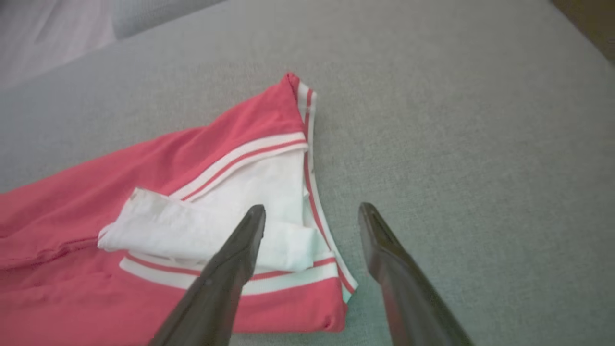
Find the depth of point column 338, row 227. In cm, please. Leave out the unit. 17.3
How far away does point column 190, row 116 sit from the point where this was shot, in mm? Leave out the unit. 223
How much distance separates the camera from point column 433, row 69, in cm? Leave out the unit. 20.8
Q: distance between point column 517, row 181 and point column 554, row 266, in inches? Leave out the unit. 2.4
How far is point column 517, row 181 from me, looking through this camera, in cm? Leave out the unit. 16.7
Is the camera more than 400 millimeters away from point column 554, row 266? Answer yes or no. No.
